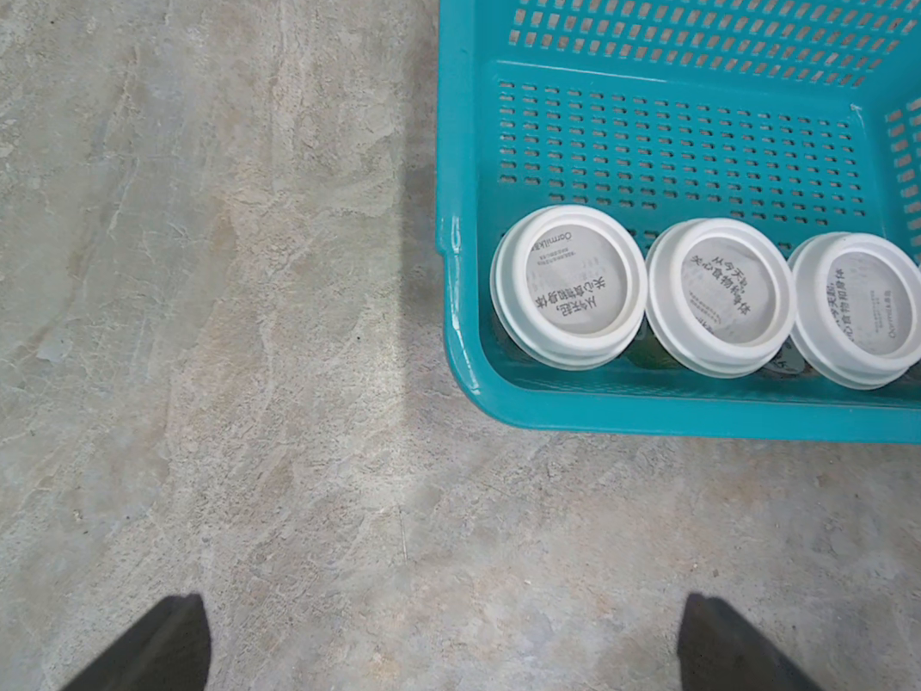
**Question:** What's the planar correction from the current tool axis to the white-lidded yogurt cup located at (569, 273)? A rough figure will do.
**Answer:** 6 cm right, then 3 cm down

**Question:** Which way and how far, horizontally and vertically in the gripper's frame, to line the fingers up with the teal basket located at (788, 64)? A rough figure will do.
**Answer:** 22 cm right, then 4 cm up

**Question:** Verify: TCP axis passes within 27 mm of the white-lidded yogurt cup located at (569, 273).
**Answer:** No

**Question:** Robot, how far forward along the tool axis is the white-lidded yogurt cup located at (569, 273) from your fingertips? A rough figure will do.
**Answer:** Around 18 cm

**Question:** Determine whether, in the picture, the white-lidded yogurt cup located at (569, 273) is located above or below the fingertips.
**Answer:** Above

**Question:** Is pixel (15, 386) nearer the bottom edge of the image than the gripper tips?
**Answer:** No

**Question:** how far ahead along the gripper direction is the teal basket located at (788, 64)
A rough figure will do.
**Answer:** Around 33 cm

